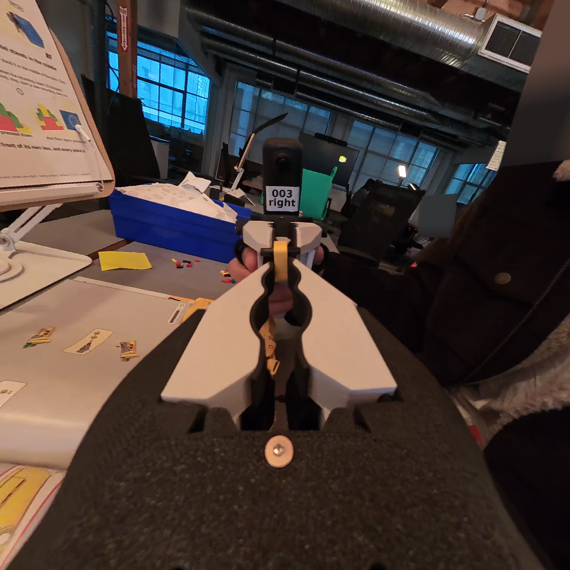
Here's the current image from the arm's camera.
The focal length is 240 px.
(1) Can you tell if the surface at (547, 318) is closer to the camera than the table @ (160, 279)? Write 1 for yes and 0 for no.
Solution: 1
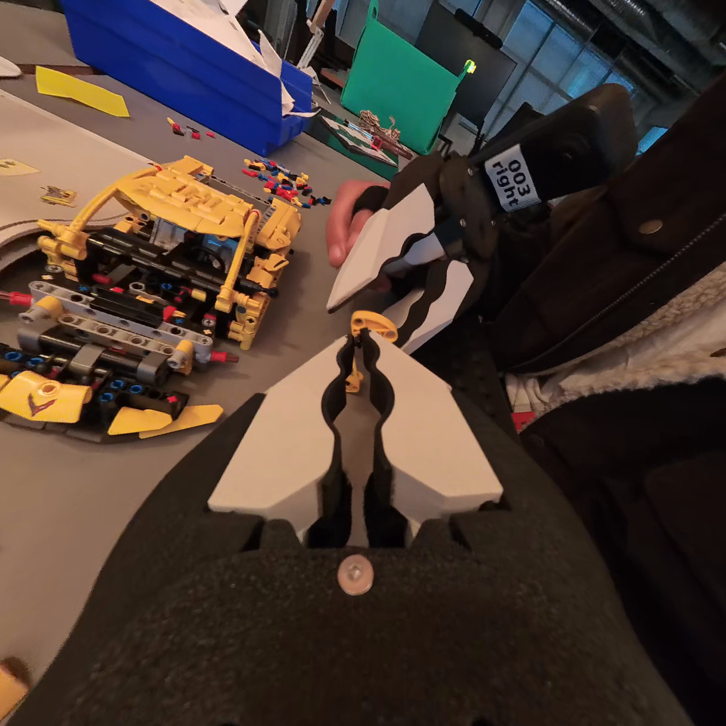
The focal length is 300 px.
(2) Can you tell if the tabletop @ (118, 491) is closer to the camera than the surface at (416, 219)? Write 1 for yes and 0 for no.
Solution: 1
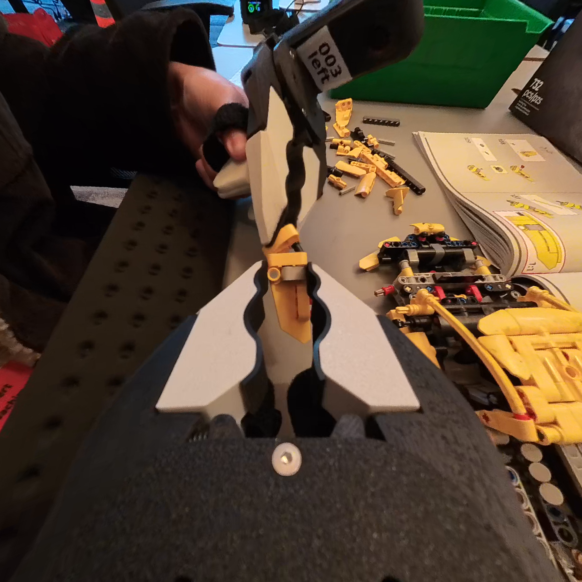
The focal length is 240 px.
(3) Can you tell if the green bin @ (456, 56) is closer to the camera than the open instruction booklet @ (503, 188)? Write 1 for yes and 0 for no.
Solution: 0
